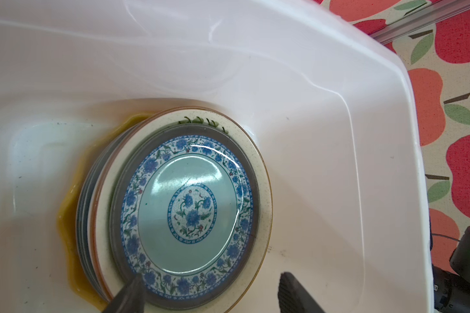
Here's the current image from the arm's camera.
How far forward must the end effector still travel before its fingertips draw level with the blue patterned plate at <186, 192> (millimetres)?

The blue patterned plate at <186, 192>: 104 mm.

What direction, left or right, puts the gripper in line with the blue patterned plate at <186, 192>?

Left, I think.

